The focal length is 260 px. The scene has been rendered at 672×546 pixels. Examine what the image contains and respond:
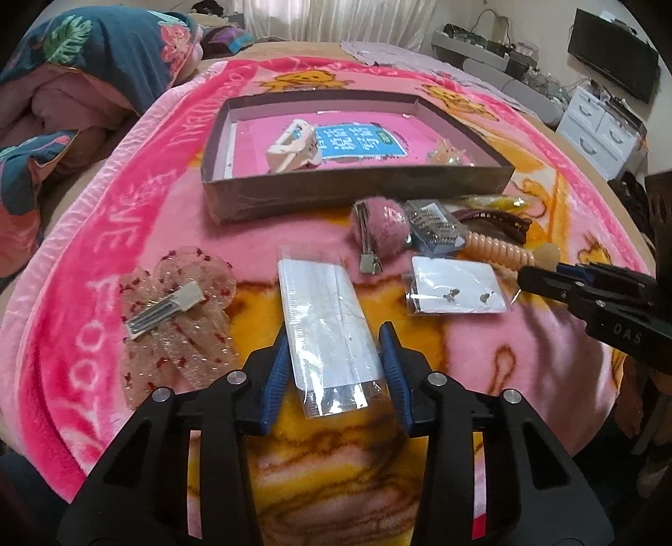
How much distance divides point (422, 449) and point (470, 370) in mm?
52

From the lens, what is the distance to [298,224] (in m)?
0.186

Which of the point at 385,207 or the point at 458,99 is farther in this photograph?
the point at 458,99

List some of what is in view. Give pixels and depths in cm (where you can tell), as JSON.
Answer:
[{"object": "glittery bow clip", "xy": [176, 311], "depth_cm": 10.2}, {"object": "shallow cardboard box", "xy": [360, 185], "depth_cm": 18.8}, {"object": "clear bow clip", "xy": [447, 153]}, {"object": "pink fuzzy clip", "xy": [380, 229], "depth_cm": 15.5}, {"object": "white card", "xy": [325, 323], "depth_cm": 11.3}]

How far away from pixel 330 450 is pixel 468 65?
275.7 centimetres

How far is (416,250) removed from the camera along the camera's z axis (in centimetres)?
17.4

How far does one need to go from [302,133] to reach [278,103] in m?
0.143

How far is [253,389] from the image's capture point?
0.072 m

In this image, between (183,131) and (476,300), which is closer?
(476,300)

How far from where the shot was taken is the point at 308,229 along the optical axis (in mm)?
183

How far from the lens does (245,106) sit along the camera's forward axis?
29.5cm

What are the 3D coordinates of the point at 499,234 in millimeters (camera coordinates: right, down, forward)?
(151, -30, 204)

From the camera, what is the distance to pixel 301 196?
7.18 inches

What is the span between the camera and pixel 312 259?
16.0 cm

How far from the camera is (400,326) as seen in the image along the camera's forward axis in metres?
0.142

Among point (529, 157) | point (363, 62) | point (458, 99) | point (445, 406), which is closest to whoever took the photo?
point (445, 406)

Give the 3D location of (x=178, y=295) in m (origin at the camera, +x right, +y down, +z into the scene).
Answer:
(-0.073, 0.013, 0.104)

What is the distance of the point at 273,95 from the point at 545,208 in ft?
1.336
